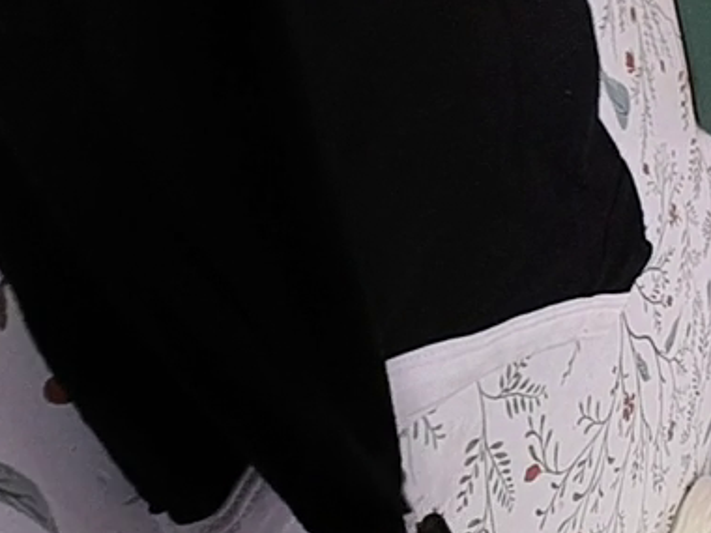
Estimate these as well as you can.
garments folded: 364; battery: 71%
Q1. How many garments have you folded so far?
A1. I have folded 364 garments so far.

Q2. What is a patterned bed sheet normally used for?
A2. It is normally used to cover a mattress and give people a clean, soft surface to sleep on.

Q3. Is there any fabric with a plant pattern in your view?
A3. Yes, there is white fabric printed with leafy stems and small red details.

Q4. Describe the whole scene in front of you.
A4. A large black shape, with some of it looking like dark cloth, fills much of the view. Around and beneath it is white fabric printed with leafy stems, grey-blue leaves and small red details. A bit of dark green shows at the top right corner, and something pale is at the lower right edge.

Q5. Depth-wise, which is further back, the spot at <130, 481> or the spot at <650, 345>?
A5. spot at <650, 345>

